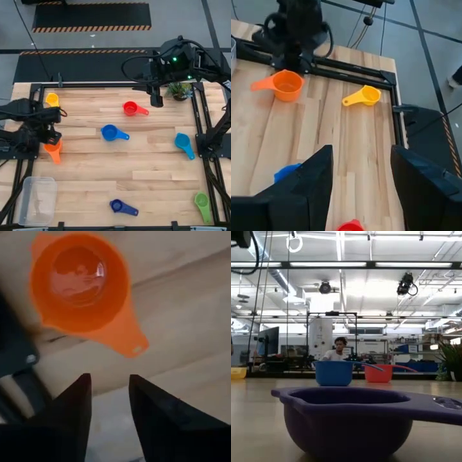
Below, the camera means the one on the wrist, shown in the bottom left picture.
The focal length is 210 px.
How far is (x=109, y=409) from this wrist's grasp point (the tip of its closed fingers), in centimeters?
23.0

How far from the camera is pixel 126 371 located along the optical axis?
0.969ft

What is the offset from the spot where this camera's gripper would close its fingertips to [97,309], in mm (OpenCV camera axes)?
(-16, -57, 92)

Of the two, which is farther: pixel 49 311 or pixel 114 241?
pixel 114 241

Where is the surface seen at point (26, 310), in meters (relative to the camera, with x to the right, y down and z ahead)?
(-0.100, -0.040, 0.224)

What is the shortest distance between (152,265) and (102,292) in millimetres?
65

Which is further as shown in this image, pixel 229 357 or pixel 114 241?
pixel 229 357

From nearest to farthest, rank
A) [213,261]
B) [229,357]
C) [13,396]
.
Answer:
[213,261]
[13,396]
[229,357]

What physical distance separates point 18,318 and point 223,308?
0.817 feet

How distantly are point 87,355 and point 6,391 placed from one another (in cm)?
11.5

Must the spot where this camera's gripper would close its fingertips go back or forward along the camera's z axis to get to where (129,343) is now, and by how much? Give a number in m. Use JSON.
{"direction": "forward", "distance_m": 0.103}

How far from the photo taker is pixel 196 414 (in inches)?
2.66

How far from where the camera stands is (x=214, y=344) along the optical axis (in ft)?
0.984

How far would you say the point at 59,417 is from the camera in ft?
0.194

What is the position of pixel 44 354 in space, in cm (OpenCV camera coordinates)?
(-9.0, 1.0, 25.7)

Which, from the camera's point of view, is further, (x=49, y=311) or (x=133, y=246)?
(x=133, y=246)

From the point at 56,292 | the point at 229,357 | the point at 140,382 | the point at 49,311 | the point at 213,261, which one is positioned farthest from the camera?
the point at 229,357

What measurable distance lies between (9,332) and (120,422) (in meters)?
0.234

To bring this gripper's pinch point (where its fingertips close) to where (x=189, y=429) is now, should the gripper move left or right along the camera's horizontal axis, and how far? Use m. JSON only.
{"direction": "right", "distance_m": 0.020}

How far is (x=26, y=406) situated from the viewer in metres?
0.273

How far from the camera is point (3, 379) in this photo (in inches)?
9.72

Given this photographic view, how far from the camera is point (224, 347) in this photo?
30.7cm

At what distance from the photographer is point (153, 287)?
0.240 metres

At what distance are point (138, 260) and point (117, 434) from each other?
0.936 feet

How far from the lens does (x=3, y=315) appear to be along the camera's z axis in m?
0.197

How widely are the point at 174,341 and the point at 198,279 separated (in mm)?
82

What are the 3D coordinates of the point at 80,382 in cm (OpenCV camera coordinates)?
(-1.5, 1.6, 9.0)
